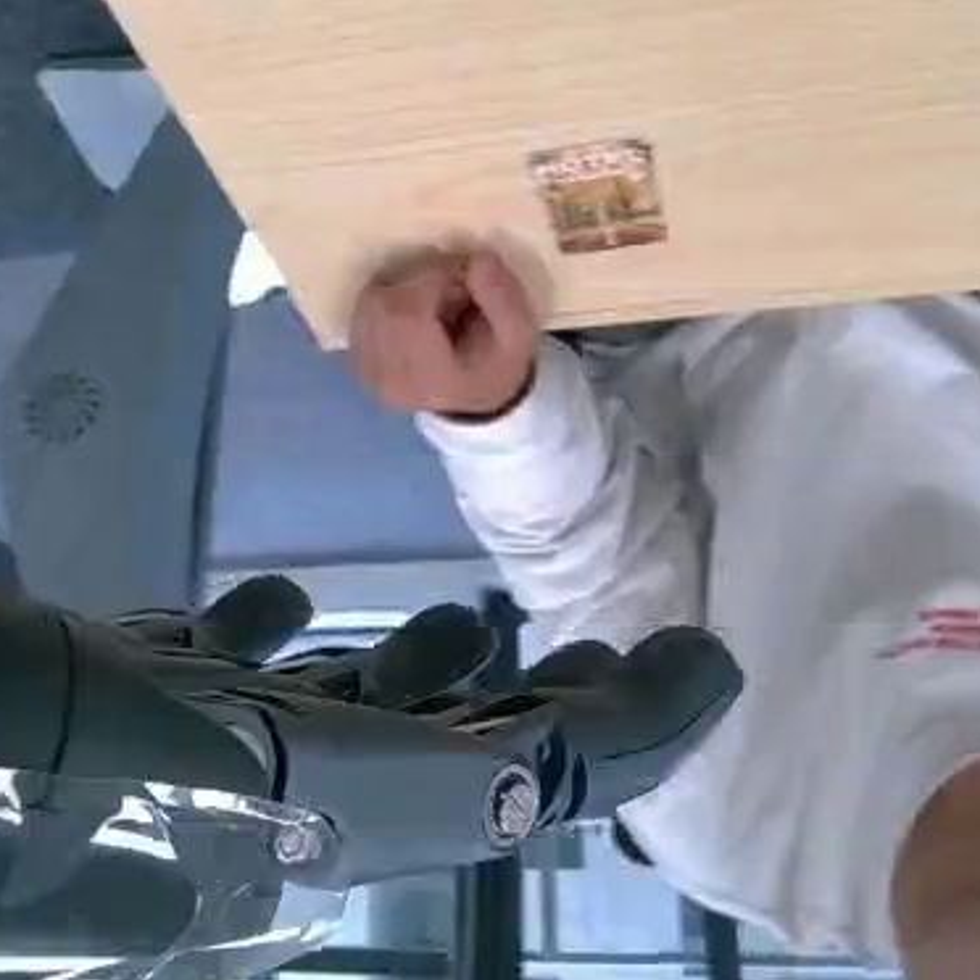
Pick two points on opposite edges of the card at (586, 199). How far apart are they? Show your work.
True size ≈ 5.4 cm
Endpoints: (542, 208), (656, 185)
Size in pixels = √((656 - 542)² + (208 - 185)²) = 116 px
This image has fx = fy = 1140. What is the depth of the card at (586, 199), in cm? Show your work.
Depth = focal length × true size / size in pixels = 1140 × 5.4 / 116 = 53.1 cm
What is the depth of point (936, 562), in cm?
83.3
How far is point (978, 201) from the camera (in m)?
0.54
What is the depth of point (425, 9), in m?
0.43
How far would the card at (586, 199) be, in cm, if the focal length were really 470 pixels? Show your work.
Depth = focal length × true size / size in pixels = 470 × 5.4 / 116 = 21.9 cm
